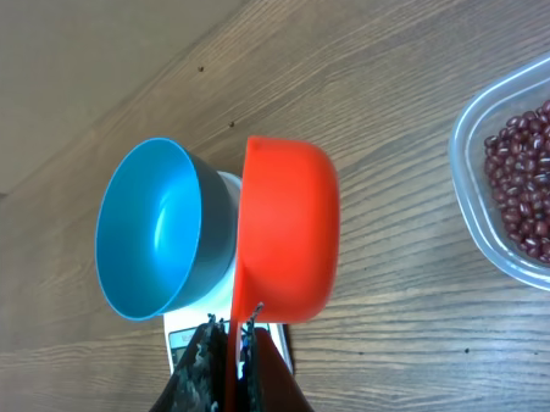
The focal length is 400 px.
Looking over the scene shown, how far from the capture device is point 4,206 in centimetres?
90.3

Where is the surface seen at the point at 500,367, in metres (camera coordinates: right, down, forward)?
(0.142, 0.102, 0.261)

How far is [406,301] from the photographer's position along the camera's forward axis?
11.94 inches

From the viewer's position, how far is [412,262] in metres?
0.30

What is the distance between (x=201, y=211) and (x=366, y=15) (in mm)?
239

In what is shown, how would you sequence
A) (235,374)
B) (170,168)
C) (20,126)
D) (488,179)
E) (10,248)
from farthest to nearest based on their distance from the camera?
1. (10,248)
2. (20,126)
3. (170,168)
4. (488,179)
5. (235,374)

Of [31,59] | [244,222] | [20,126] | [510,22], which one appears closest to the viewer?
[244,222]

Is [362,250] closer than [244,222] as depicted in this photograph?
No

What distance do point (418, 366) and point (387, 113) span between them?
19.9 cm

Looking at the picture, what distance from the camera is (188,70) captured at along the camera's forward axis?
0.53 m

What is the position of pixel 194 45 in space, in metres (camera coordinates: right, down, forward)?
(-0.111, -0.220, 0.531)

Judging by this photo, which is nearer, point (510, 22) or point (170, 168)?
point (510, 22)

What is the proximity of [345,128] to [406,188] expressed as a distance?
0.08 metres

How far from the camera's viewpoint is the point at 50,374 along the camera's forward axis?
61.6cm

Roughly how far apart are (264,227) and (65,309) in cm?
64.4

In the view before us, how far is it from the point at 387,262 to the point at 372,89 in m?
0.15

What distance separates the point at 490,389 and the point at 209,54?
1.503 ft

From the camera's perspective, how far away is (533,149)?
0.23m

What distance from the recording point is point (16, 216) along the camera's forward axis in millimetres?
844

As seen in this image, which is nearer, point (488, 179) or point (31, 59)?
point (488, 179)

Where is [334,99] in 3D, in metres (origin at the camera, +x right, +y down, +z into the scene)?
(0.055, -0.100, 0.375)

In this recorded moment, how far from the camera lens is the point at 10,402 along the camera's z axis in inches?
27.16

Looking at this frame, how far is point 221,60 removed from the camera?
490 mm
